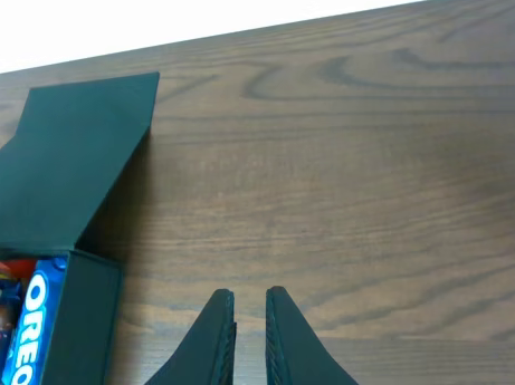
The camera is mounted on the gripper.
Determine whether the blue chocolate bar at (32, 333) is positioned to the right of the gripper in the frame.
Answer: no
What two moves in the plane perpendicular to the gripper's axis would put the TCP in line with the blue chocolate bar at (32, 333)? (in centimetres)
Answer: 16.9 left, 15.7 down
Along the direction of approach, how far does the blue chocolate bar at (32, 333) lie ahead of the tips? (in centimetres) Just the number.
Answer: 13.8
